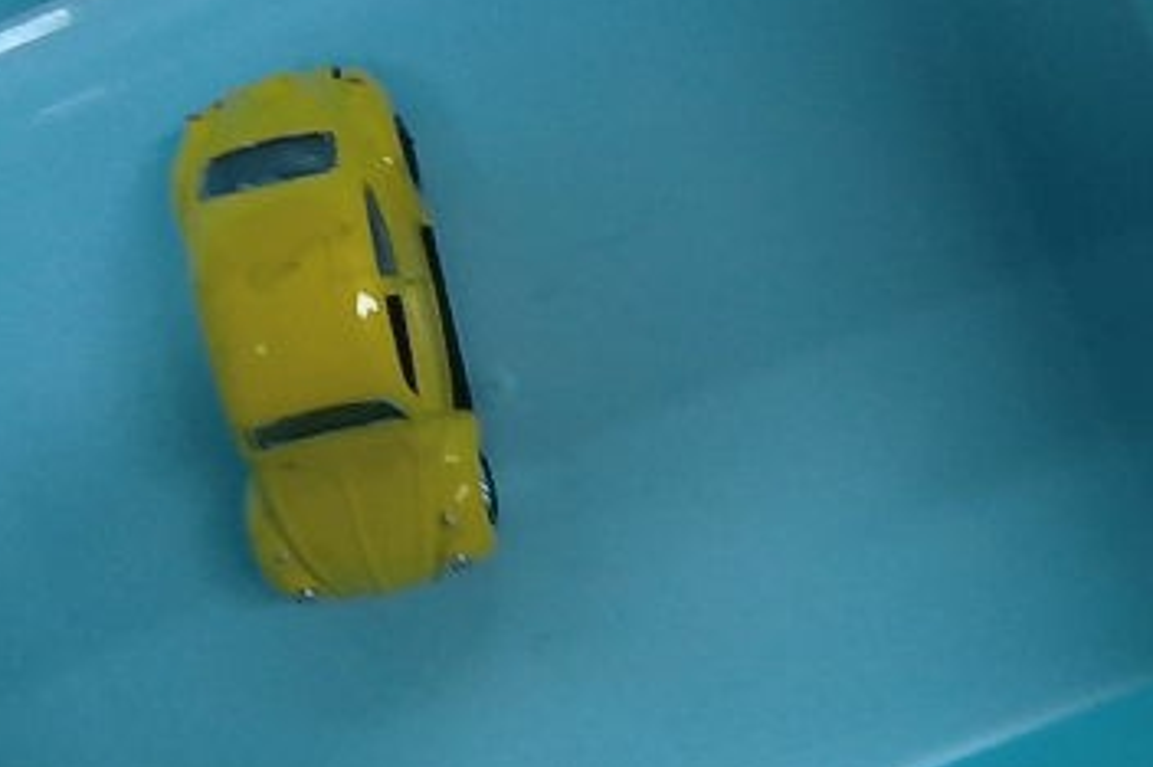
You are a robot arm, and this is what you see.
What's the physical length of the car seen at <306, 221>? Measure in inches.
4.0 inches
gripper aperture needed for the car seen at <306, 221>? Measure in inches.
1.8 inches
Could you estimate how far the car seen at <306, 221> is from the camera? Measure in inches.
11.1 inches
